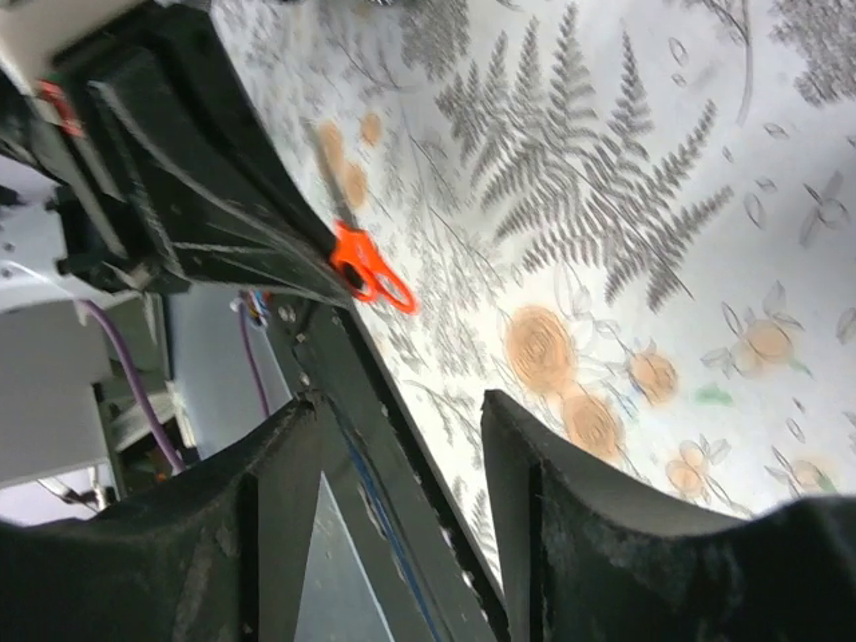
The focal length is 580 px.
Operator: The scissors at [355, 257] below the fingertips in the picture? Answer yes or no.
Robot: No.
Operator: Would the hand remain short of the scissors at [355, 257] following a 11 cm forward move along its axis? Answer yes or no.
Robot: No
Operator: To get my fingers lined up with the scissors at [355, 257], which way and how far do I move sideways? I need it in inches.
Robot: About 0.8 in to the left.
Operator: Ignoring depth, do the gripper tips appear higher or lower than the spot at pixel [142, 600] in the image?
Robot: In the image, the gripper tips appear higher than the spot at pixel [142, 600].
